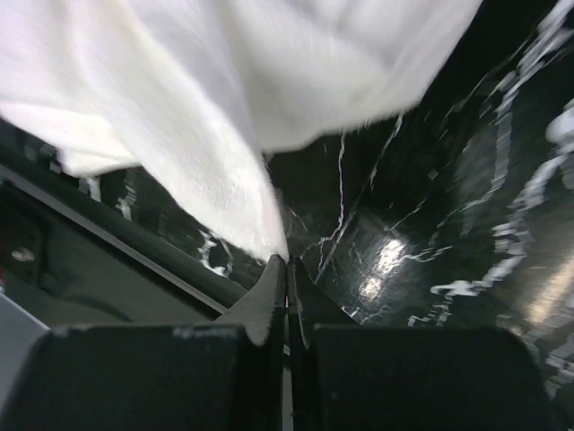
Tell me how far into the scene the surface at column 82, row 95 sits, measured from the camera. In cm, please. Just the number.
19.0
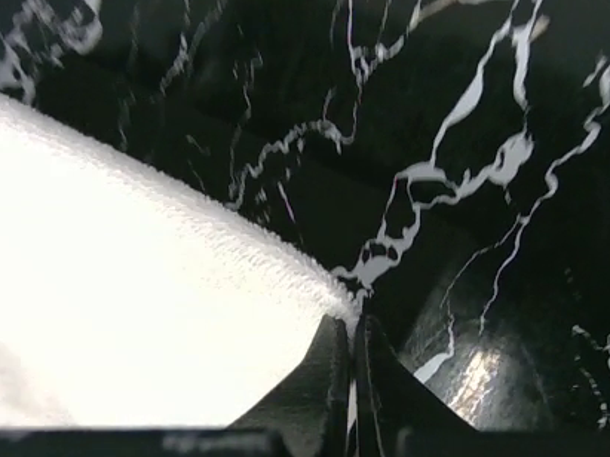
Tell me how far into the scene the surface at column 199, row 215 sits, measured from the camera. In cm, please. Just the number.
15.9
